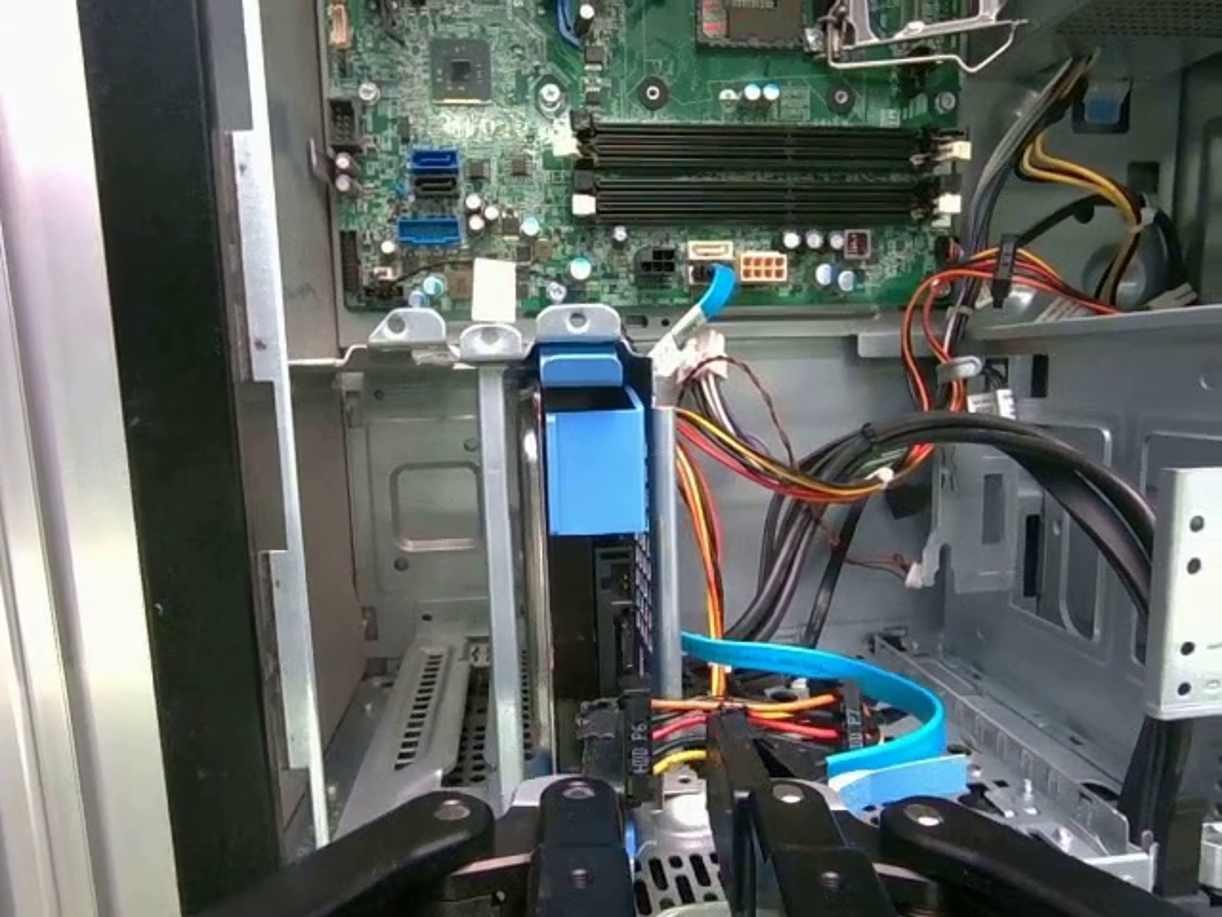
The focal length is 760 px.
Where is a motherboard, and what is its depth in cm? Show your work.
Location: (613, 148)
Edge pixels: (331, 159), (961, 159)
Size in pixels = 961 − 331 = 630 px
Real size ≈ 24.3 cm
Distance from the camera = focal length × real size ÷ size in pixels = 760 × 24.3 ÷ 630 = 29.3 cm
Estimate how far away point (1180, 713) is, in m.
0.182
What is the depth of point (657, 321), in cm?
31.4
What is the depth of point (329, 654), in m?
0.245
